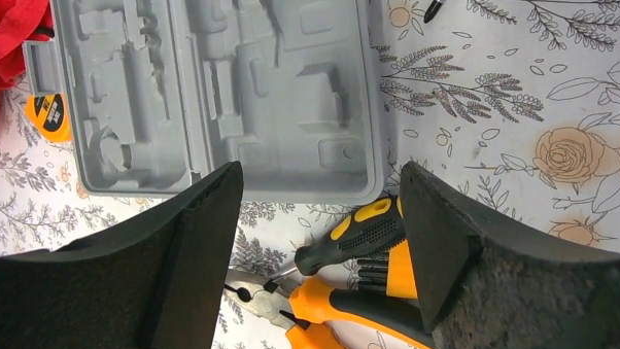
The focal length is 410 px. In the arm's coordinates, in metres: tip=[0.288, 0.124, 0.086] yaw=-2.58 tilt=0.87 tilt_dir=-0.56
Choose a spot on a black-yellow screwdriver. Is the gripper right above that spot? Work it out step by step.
Black-yellow screwdriver: pixel (372, 229)
Spot straight below the gripper: (387, 139)
Gap right in the picture ≈ 0.000 m
Gap up in the picture ≈ -0.043 m
Picture right, in the arm's axes = (cos(yaw), sin(yaw)) = (cos(-2.58), sin(-2.58)) = (-0.846, -0.533)
Picture up, in the arm's axes = (-sin(yaw), cos(yaw)) = (0.533, -0.846)
Move = gap right × picture right + gap up × picture up = 0.000 × (-0.846, -0.533) + (-0.043) × (0.533, -0.846) = (-0.023, 0.036) m
New position = tip + move = (0.288, 0.124) + (-0.023, 0.036) = (0.265, 0.160) m
Length of the move = √((-0.023)² + 0.036²) = 0.043 m
Lined up (within 0.02 m)? 0.043 ≥ 0.02, so no
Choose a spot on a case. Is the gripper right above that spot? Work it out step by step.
Case: pixel (209, 45)
Spot straight below the gripper: (387, 139)
Gap right in the picture ≈ -0.117 m
Gap up in the picture ≈ 0.053 m
Picture right, in the arm's axes = (cos(yaw), sin(yaw)) = (cos(-2.58), sin(-2.58)) = (-0.846, -0.533)
Picture up, in the arm's axes = (-sin(yaw), cos(yaw)) = (0.533, -0.846)
Move = gap right × picture right + gap up × picture up = -0.117 × (-0.846, -0.533) + 0.053 × (0.533, -0.846) = (0.127, 0.018) m
New position = tip + move = (0.288, 0.124) + (0.127, 0.018) = (0.415, 0.142) m
Length of the move = √(0.127² + 0.018²) = 0.128 m
Lined up (within 0.02 m)? 0.128 ≥ 0.02, so no
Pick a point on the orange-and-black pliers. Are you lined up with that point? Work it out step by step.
Orange-and-black pliers: pixel (301, 310)
Spot straight below the gripper: (387, 139)
Gap right in the picture ≈ -0.045 m
Gap up in the picture ≈ -0.103 m
Picture right, in the arm's axes = (cos(yaw), sin(yaw)) = (cos(-2.58), sin(-2.58)) = (-0.846, -0.533)
Picture up, in the arm's axes = (-sin(yaw), cos(yaw)) = (0.533, -0.846)
Move = gap right × picture right + gap up × picture up = -0.045 × (-0.846, -0.533) + (-0.103) × (0.533, -0.846) = (-0.017, 0.111) m
New position = tip + move = (0.288, 0.124) + (-0.017, 0.111) = (0.271, 0.235) m
Length of the move = √((-0.017)² + 0.111²) = 0.112 m
Lined up (within 0.02 m)? 0.112 ≥ 0.02, so no
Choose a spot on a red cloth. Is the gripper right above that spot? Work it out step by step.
Red cloth: pixel (20, 9)
Spot straight below the gripper: (387, 139)
Gap right in the picture ≈ -0.317 m
Gap up in the picture ≈ 0.090 m
Picture right, in the arm's axes = (cos(yaw), sin(yaw)) = (cos(-2.58), sin(-2.58)) = (-0.846, -0.533)
Picture up, in the arm's axes = (-sin(yaw), cos(yaw)) = (0.533, -0.846)
Move = gap right × picture right + gap up × picture up = -0.317 × (-0.846, -0.533) + 0.090 × (0.533, -0.846) = (0.316, 0.093) m
New position = tip + move = (0.288, 0.124) + (0.316, 0.093) = (0.604, 0.217) m
Length of the move = √(0.316² + 0.093²) = 0.329 m
Lined up (within 0.02 m)? 0.329 ≥ 0.02, so no
